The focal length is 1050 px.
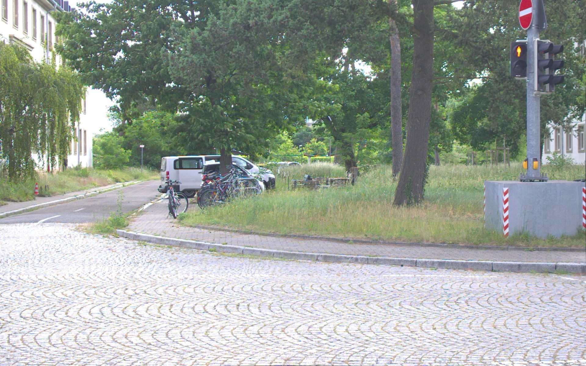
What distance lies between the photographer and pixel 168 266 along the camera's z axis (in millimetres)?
15692

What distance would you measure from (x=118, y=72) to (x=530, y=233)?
21755 mm

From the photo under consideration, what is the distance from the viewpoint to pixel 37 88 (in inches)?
1839

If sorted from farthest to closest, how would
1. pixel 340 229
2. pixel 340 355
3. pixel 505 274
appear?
pixel 340 229 → pixel 505 274 → pixel 340 355

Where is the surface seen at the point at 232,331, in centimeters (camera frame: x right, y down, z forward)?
(-52, 135, 932)

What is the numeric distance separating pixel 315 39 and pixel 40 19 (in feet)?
154

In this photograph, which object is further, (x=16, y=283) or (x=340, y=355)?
(x=16, y=283)

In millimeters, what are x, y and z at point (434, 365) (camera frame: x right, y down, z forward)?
(1076, 1387, 7824)

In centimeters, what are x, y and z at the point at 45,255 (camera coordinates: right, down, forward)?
(-407, 125, 1731)

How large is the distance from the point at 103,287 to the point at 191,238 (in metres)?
7.46

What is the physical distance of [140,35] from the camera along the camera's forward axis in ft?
123

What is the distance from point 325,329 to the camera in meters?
9.38

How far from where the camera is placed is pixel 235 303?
11.1 metres

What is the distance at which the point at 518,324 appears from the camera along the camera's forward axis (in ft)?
31.6

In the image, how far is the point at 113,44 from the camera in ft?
121

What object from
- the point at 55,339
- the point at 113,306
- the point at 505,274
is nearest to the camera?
the point at 55,339

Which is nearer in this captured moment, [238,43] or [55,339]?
[55,339]

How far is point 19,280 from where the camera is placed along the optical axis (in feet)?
43.9

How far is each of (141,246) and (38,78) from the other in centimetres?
2926

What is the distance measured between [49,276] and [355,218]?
9.82 metres

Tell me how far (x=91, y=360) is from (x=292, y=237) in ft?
38.8

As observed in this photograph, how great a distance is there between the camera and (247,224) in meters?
22.0

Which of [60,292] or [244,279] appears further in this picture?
[244,279]
